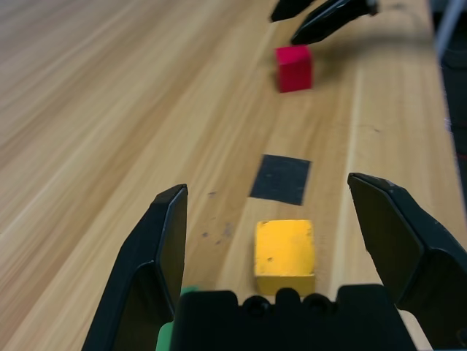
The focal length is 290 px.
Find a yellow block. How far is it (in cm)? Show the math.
Location: (284, 246)
Opposite edges: (255, 258), (314, 258)
Apparent size = 314 - 255 = 59 px
True size ≈ 3.9 cm
Depth = focal length × true size / apparent size = 290 × 3.9 / 59 = 19.2 cm
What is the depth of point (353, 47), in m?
0.405
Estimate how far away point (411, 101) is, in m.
0.319
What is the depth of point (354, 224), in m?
0.236
